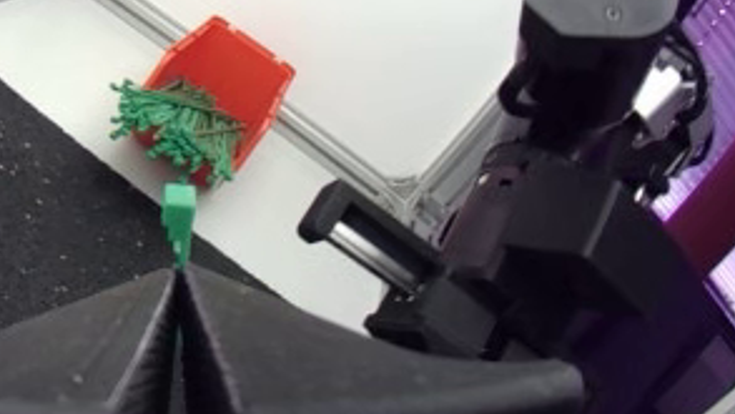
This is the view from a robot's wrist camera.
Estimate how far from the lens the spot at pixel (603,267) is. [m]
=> 0.16 m
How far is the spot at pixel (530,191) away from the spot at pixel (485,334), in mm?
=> 51 mm
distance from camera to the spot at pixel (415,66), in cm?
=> 87 cm
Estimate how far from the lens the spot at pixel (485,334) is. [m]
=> 0.20 m
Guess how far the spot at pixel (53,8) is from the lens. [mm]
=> 710 mm
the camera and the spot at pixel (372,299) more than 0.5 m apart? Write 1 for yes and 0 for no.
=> 1
